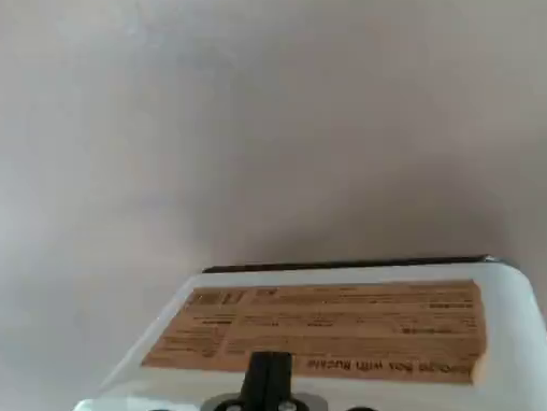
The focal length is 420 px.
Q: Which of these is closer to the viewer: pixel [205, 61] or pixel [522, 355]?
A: pixel [522, 355]
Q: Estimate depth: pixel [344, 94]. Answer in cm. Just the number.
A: 18.5
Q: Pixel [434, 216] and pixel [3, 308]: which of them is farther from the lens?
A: pixel [3, 308]
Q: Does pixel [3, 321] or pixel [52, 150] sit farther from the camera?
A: pixel [3, 321]
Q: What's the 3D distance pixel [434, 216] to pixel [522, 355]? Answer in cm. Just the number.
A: 7.7
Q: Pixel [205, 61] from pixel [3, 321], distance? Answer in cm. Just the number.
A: 34.6
